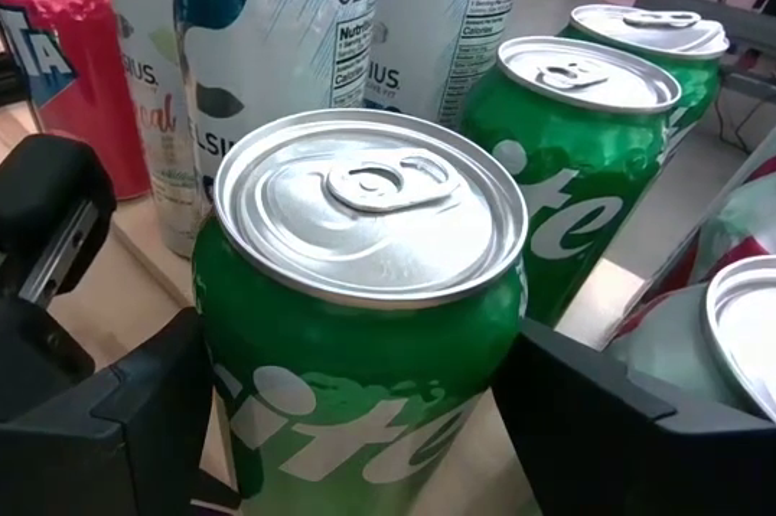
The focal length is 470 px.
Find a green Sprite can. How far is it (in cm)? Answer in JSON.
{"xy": [571, 103], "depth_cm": 12.8}
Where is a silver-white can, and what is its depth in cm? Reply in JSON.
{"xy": [436, 39], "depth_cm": 16.6}
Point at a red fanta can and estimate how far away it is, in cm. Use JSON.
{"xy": [58, 28], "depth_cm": 19.7}
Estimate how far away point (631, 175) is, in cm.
13.4
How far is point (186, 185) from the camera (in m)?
0.205
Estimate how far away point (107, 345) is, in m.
0.256
